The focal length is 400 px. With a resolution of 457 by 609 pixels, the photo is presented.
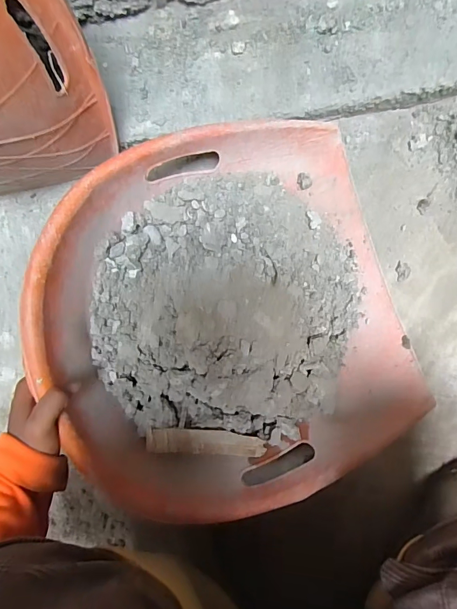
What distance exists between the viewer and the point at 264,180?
0.51 m

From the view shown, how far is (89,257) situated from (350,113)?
0.38 meters

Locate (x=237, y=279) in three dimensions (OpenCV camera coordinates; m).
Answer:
(0.011, -0.031, 0.492)

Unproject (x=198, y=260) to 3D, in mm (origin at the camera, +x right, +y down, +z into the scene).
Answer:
(-37, -55, 497)

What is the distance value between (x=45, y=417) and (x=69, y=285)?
0.486 ft

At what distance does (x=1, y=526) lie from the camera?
1.173ft

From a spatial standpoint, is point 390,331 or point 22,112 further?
point 390,331

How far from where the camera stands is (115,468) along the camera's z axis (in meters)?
0.44

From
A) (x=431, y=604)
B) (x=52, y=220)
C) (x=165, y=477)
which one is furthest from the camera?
(x=165, y=477)

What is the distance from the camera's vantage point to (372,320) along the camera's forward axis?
1.666 feet

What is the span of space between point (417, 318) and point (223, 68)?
1.324 feet

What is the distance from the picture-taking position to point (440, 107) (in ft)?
1.69

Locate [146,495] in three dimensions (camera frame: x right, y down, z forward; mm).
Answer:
(-86, 200, 421)

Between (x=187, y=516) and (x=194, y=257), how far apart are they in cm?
28.8

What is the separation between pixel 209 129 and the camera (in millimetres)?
445

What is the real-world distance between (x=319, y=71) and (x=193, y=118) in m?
0.16

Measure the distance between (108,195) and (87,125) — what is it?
81 mm

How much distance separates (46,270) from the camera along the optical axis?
410 mm

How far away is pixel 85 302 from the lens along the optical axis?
1.594 ft

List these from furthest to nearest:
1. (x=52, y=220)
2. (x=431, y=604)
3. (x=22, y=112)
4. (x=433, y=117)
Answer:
1. (x=433, y=117)
2. (x=52, y=220)
3. (x=22, y=112)
4. (x=431, y=604)

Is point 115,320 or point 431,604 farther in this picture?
point 115,320

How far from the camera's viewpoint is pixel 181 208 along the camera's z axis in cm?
49.2
